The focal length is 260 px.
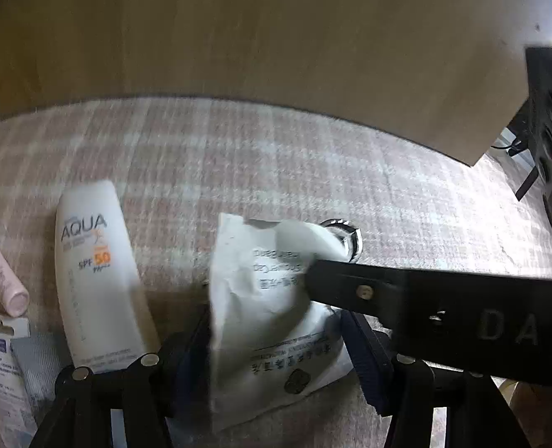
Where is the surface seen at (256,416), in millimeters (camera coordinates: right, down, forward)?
(-10, 90, 95)

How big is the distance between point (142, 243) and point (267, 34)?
0.144 meters

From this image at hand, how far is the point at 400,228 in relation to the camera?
16.7 centimetres

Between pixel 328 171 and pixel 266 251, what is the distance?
3.65 inches

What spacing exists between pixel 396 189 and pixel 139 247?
0.588 ft

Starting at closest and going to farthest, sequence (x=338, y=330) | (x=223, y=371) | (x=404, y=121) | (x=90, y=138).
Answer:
(x=223, y=371) → (x=338, y=330) → (x=90, y=138) → (x=404, y=121)

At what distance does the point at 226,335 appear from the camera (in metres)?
0.087

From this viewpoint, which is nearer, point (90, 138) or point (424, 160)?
point (90, 138)

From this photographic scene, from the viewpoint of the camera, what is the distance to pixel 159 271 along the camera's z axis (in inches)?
4.65

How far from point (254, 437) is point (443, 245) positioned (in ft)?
0.621

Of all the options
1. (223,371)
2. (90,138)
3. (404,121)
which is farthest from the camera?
(404,121)

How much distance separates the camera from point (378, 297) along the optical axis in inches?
3.00

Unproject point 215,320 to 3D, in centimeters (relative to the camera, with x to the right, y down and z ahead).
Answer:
(-2.2, 3.5, 8.6)

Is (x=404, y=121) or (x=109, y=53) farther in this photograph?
(x=404, y=121)

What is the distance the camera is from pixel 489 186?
0.238 meters

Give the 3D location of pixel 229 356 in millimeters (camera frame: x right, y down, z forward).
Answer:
(-18, 49, 86)

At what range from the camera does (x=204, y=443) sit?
3.39 inches

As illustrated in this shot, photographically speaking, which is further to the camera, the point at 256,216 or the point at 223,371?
the point at 256,216

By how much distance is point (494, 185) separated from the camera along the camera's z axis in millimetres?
245

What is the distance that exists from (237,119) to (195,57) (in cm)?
5.6

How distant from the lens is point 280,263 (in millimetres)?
101

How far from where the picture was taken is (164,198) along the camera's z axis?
13.5 cm

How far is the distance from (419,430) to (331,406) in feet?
0.273
